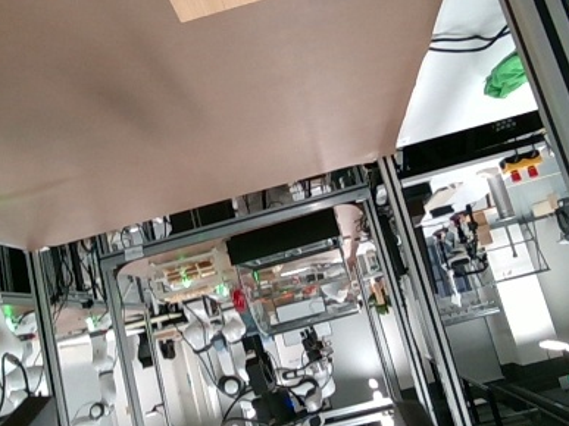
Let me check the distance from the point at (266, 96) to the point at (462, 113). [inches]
28.2 in
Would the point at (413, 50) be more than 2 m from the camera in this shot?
No
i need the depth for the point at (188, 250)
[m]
2.595 m
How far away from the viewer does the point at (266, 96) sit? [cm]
112.0 cm
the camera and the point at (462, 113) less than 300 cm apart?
Yes
